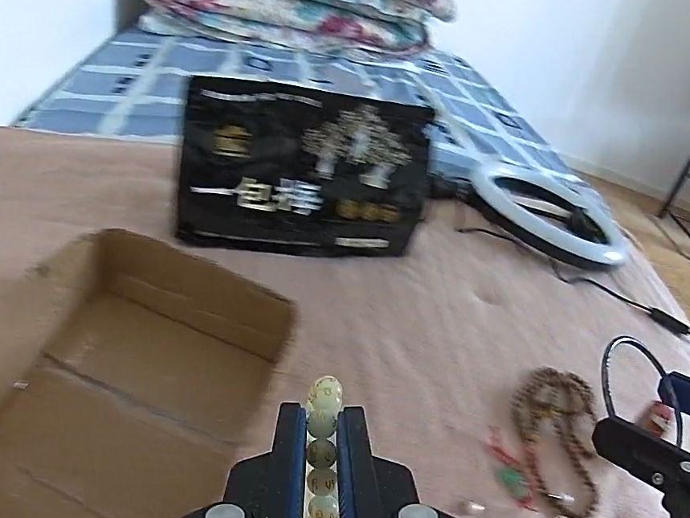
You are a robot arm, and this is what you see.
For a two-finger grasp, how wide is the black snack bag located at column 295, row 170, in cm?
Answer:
15 centimeters.
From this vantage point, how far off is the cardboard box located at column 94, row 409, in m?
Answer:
0.29 meters.
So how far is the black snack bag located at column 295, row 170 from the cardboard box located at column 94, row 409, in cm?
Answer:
26 centimeters.
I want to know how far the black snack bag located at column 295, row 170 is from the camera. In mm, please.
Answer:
431 millimeters.
